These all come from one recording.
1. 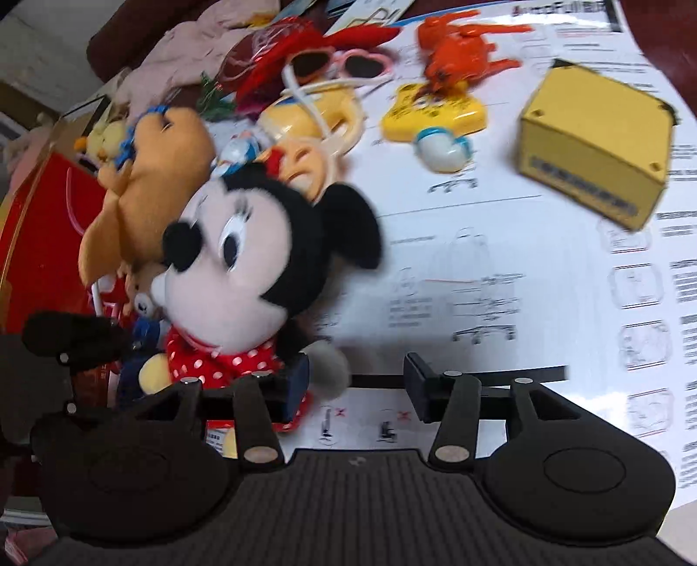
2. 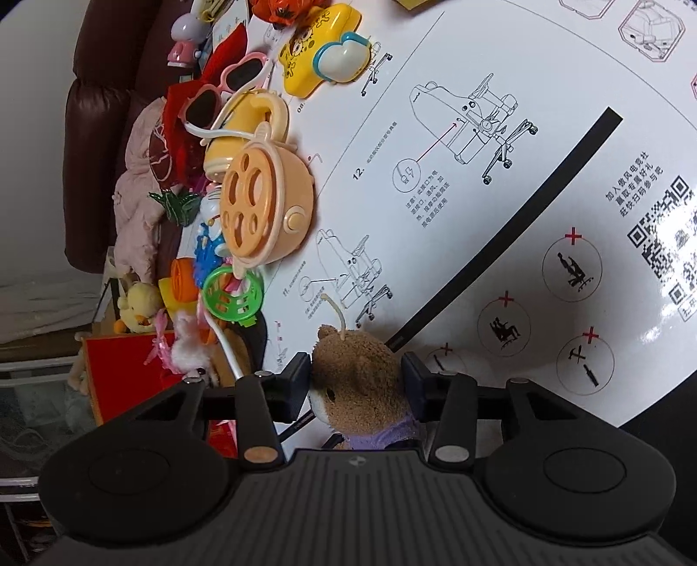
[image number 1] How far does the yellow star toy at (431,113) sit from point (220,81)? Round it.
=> approx 0.28 m
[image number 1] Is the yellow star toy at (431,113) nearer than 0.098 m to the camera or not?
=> Nope
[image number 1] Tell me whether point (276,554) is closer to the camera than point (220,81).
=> Yep
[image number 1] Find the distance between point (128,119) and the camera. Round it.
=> I'd estimate 0.68 m.
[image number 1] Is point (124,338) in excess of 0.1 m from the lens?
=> Yep
